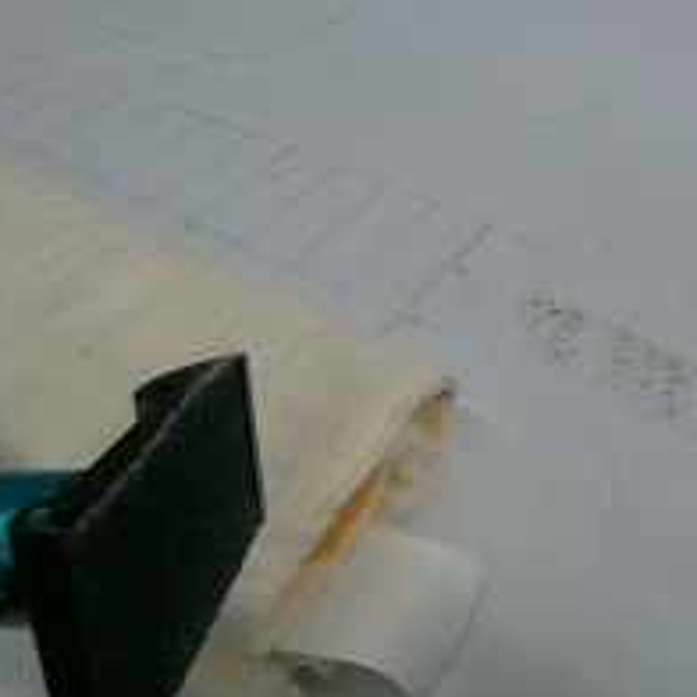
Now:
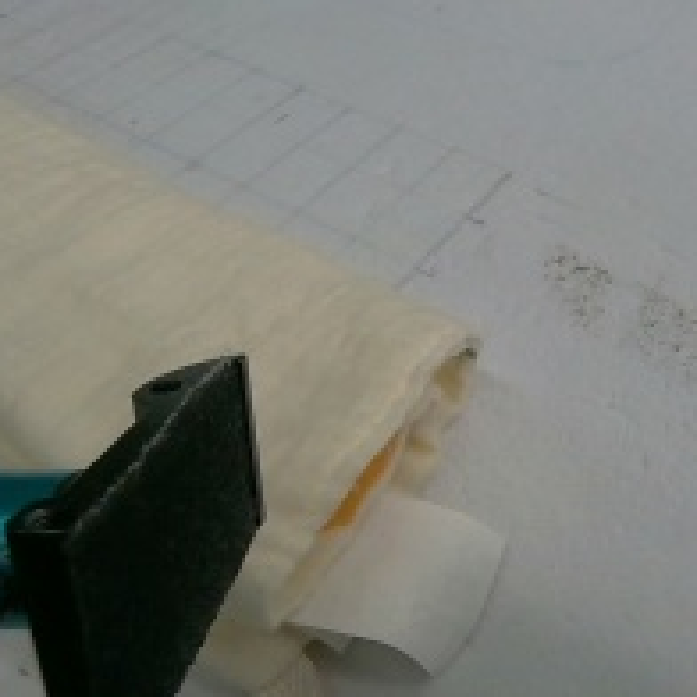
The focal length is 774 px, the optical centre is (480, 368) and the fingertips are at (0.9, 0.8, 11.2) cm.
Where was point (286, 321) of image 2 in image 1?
[275, 368]
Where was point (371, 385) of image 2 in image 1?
[352, 425]
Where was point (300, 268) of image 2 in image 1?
[290, 318]
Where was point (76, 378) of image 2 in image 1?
[80, 425]
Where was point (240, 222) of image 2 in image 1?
[234, 277]
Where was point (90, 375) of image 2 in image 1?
[93, 421]
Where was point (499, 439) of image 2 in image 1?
[478, 474]
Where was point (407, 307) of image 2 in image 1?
[388, 352]
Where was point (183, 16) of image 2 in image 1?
[182, 85]
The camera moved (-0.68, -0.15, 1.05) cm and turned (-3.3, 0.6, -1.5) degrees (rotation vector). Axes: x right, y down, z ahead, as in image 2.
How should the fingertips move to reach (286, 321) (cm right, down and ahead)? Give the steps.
Match in image 1: (275, 368)
Lens distortion: small
With the camera's turn undone = (275, 368) rotated by (3.3, -0.6, 1.5) degrees = (267, 318)
Shift in x = 267 - 286 = -19 px
Pixels from centre = 267 - 480 = -213 px
Depth = (focal length · move right - pixels from centre · move ahead) / shift = (774 · (-0.68) - (-213) · 1.05) / (-19) = (-526.32 - (-223.65)) / (-19) = -302.67 / (-19) = 15.9 cm
Right of the camera = (x - centre x) · depth / focal length = (286 - 480) · 15.9 / 774 = -4.0 cm
Down from the camera = (y - centre y) · depth / focal length = (321 - 368) · 15.9 / 774 = -1.0 cm
Offset = (right, down, depth) - fingertips = (-4.0, -1.0, 15.9) - (0.9, 0.8, 11.2) = (-4.9, -1.8, 4.7) cm
Between the fingers? no
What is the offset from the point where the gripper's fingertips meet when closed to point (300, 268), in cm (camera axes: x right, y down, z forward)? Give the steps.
Match in image 1: (290, 318)
Lens distortion: small
With the camera's turn undone = (290, 318) rotated by (3.3, -0.6, 1.5) degrees = (282, 268)
Shift in x = 282 - 300 = -18 px
Pixels from centre = 282 - 480 = -198 px
Depth = (focal length · move right - pixels from centre · move ahead) / shift = (774 · (-0.68) - (-198) · 1.05) / (-18) = (-526.32 - (-207.9)) / (-18) = -318.42 / (-18) = 17.7 cm
Right of the camera = (x - centre x) · depth / focal length = (300 - 480) · 17.7 / 774 = -4.1 cm
Down from the camera = (y - centre y) · depth / focal length = (268 - 368) · 17.7 / 774 = -2.3 cm
Offset = (right, down, depth) - fingertips = (-4.1, -2.3, 17.7) - (0.9, 0.8, 11.2) = (-5.0, -3.1, 6.5) cm
Between the fingers? no
